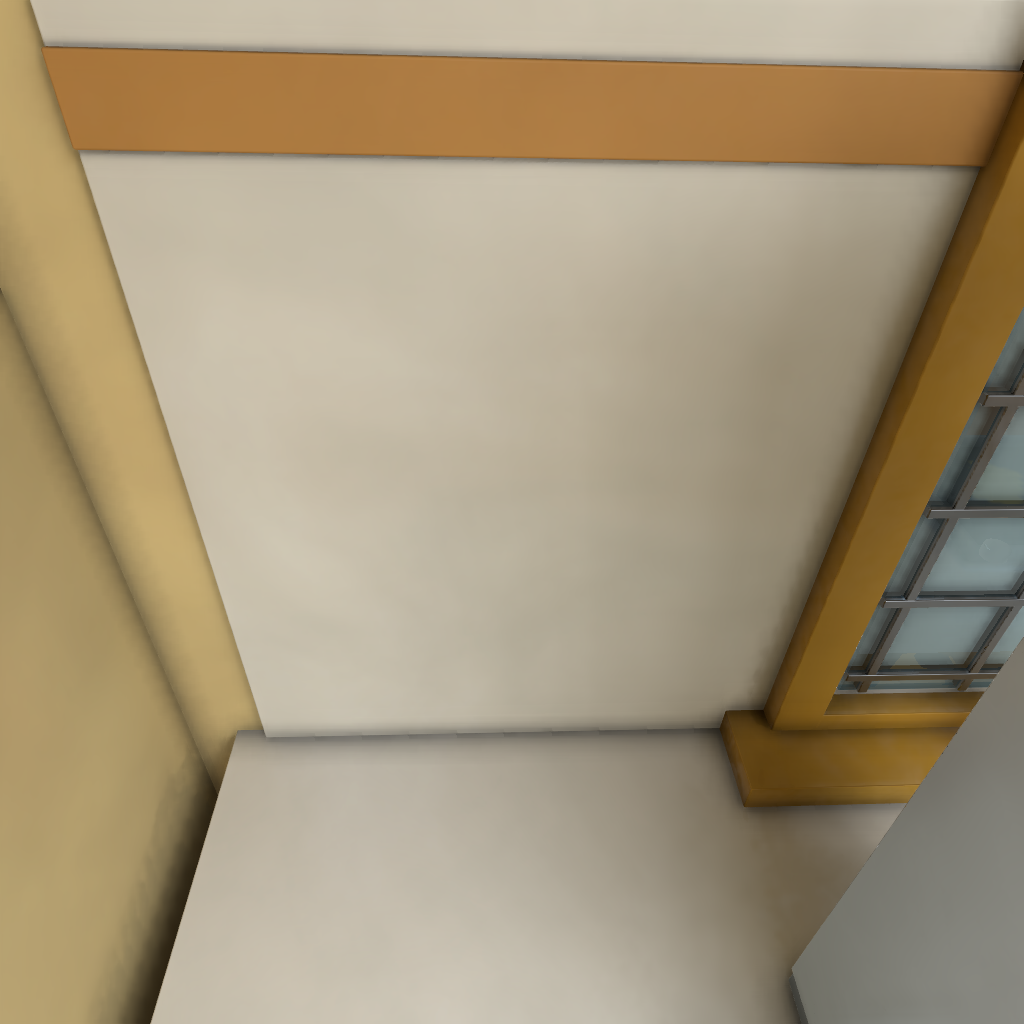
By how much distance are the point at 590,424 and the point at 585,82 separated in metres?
0.27

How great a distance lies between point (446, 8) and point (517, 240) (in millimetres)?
153

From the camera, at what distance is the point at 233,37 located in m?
0.46

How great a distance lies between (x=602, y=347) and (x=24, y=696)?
22.20 inches

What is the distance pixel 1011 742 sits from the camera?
41.6 cm

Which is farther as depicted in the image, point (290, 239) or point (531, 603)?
point (531, 603)

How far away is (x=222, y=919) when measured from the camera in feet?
2.50

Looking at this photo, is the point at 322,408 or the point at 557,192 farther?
the point at 322,408

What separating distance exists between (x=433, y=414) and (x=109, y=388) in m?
0.28

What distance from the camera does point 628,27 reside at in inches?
18.43

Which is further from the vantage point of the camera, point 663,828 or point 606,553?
point 663,828

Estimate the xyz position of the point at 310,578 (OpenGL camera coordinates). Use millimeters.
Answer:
(-214, -71, -762)

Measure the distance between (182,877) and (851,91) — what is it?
42.52 inches

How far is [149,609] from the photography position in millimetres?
798

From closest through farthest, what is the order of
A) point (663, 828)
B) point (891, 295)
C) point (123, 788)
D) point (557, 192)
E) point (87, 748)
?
point (557, 192)
point (891, 295)
point (87, 748)
point (123, 788)
point (663, 828)

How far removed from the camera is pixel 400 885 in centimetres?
79.5

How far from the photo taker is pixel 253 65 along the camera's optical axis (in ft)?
1.53

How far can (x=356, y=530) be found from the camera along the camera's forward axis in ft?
2.37

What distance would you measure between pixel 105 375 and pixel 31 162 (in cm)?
17.0

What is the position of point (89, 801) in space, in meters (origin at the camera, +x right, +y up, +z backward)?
(-0.409, -0.280, -0.695)

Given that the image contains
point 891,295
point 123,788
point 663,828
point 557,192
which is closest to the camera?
point 557,192

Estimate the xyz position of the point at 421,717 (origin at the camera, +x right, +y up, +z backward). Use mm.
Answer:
(-116, -264, -922)

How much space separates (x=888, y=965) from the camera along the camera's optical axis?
1.781 feet
